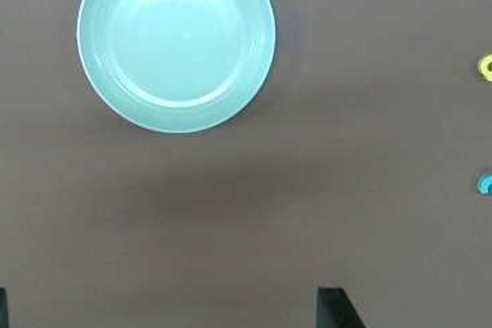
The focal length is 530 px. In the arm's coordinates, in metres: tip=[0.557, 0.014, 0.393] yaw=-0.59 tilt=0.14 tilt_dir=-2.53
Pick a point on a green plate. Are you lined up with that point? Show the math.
Green plate: pixel (176, 34)
Where the gripper would land: (206, 78)
Error right in the image ≈ -0.030 m
Error up in the image ≈ 0.045 m
Image right, in the arm's axes = (cos(yaw), sin(yaw)) = (cos(-0.59), sin(-0.59)) = (0.831, -0.556)
Image up, in the arm's axes = (-sin(yaw), cos(yaw)) = (0.556, 0.831)
Move = error right · image right + error up · image up = -0.030 · (0.831, -0.556) + 0.045 · (0.556, 0.831) = (0.000, 0.054) m
Target = tip + move = (0.557, 0.014) + (0.000, 0.054) = (0.557, 0.068) m
Length of the move = √(0.000² + 0.054²) = 0.054 m
Lined up (within 0.02 m)? 0.054 ≥ 0.02, so no
